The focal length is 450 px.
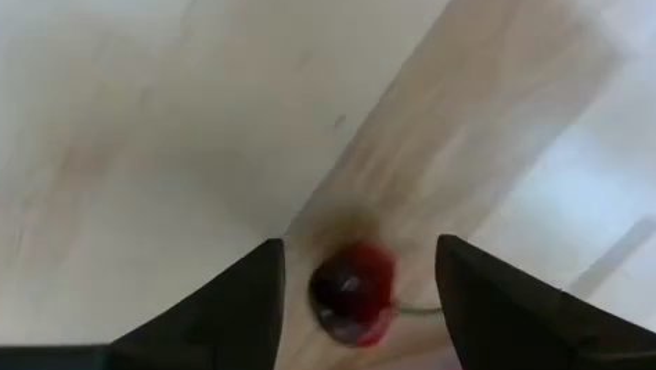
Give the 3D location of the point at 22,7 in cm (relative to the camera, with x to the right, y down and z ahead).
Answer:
(-5.8, -3.4, 8.2)

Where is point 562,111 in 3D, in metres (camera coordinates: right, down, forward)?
(0.059, -0.019, 0.114)

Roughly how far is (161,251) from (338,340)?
5.4 cm

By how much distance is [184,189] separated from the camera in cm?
10.7

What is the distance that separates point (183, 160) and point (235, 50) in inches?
1.12

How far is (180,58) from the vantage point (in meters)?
0.092

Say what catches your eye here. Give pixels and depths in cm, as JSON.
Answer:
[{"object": "cherry", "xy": [352, 294], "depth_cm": 12.0}]

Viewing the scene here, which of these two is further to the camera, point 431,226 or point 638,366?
point 431,226

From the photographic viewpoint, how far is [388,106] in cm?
10.5

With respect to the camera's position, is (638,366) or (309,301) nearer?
(638,366)

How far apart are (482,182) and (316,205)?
0.045m

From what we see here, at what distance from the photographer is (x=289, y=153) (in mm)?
107

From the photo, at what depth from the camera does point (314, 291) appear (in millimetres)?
123

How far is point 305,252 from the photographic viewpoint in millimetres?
122

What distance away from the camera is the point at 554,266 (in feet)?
0.464

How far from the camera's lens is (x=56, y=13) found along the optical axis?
0.084 meters

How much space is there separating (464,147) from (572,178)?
0.036 m

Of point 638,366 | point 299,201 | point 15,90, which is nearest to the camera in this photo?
point 638,366
